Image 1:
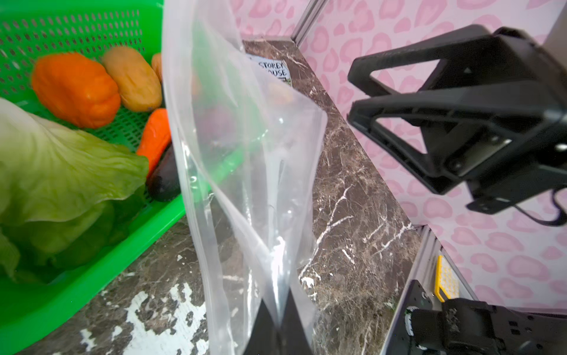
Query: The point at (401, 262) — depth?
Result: 19.8 inches
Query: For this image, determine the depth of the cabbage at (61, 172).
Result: 6.5 inches
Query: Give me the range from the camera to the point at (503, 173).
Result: 4.5 inches
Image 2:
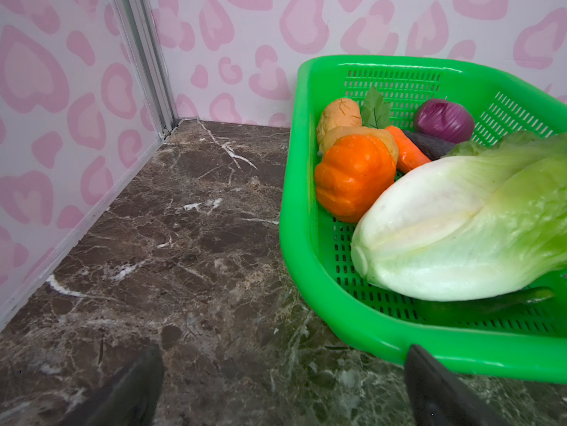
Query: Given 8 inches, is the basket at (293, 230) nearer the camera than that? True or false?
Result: true
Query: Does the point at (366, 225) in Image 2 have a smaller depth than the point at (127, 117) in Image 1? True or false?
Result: true
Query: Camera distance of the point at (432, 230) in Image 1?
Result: 25.2 inches
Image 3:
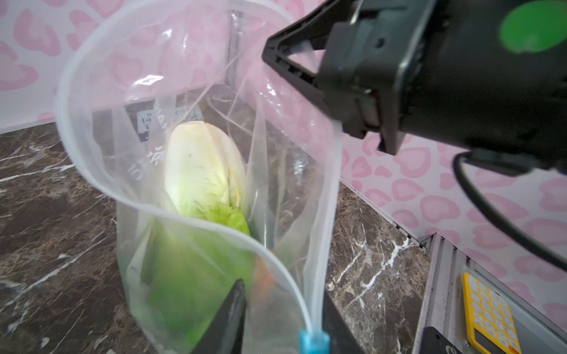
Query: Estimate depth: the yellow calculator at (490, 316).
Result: 14.1 inches
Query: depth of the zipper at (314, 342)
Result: 2.4 inches
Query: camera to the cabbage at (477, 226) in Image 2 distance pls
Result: 5.8 inches
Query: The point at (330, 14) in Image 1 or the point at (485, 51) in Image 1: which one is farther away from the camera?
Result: the point at (330, 14) in Image 1
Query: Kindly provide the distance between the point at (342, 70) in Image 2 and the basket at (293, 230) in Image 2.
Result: 11.4 inches
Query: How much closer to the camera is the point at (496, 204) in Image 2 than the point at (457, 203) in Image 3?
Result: 11.0 inches
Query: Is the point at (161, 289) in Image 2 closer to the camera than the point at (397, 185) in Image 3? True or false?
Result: true
